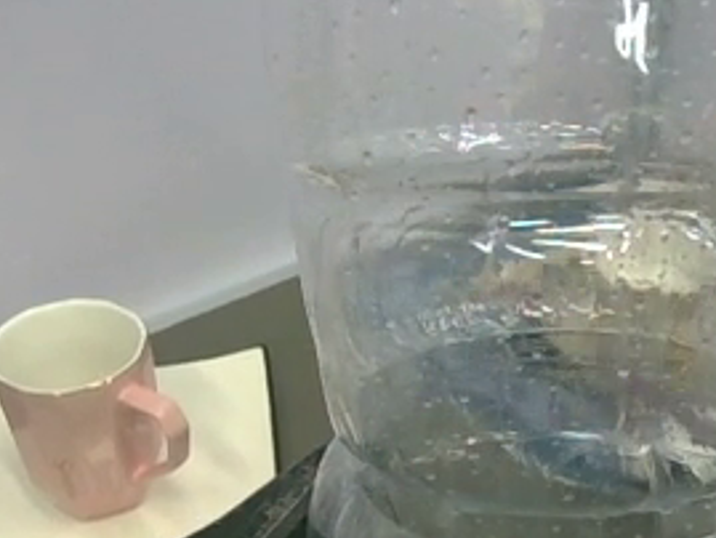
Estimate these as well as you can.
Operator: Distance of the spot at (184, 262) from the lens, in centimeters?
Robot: It's roughly 85.3 centimeters from the lens.
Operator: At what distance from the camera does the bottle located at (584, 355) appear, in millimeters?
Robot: I'd say 98 millimeters.
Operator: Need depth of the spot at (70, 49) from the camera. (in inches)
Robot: It's about 28.7 inches away.
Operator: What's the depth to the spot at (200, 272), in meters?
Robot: Its depth is about 0.866 meters.
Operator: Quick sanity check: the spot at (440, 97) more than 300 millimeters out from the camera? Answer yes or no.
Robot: no
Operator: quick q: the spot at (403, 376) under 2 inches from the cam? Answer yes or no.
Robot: no
